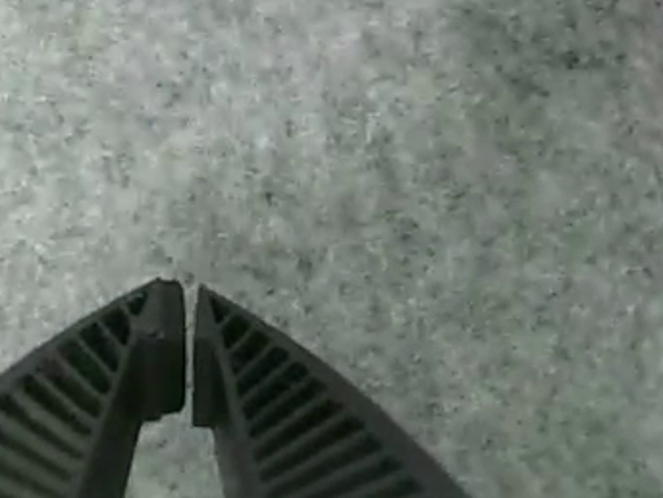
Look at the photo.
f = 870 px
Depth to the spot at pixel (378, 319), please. 14.4 centimetres, roughly.
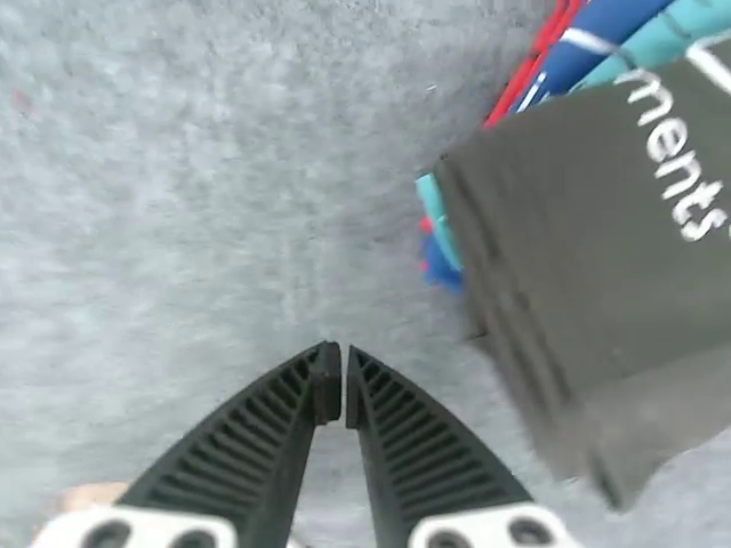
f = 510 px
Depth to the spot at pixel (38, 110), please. 22.5 centimetres, roughly.
